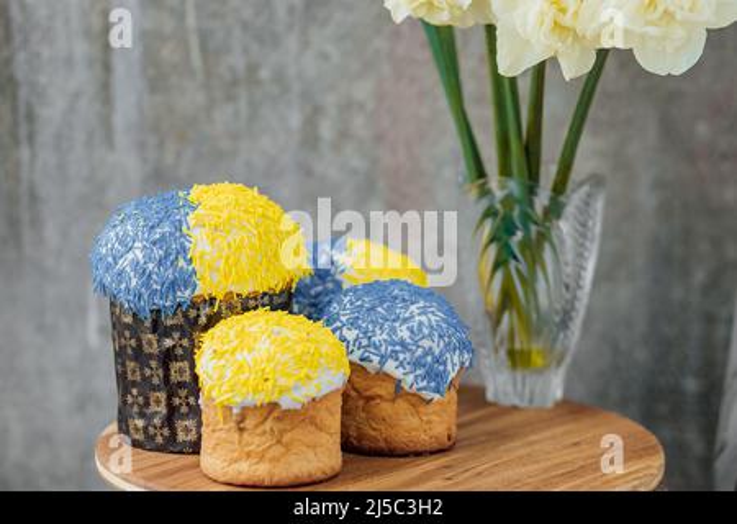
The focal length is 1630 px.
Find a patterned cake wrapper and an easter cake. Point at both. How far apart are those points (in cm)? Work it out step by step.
Patterned cake wrapper: pixel (169, 369), depth: about 87.7 cm
Easter cake: pixel (185, 295), depth: about 85.4 cm
Difference in the image plane: about 4.2 cm
Depth difference = 87.7 - 85.4 = 2.3 cm
Total distance = sqrt(difference in the image plane^2 + depth difference^2) = sqrt(4.2^2 + 2.3^2) = 4.8 cm
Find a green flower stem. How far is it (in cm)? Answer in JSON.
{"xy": [456, 97], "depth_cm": 98.8}
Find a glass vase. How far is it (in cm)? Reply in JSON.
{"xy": [536, 287], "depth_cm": 97.9}
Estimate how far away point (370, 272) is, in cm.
95.0
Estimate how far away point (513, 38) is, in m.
0.876
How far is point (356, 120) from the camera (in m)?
1.147
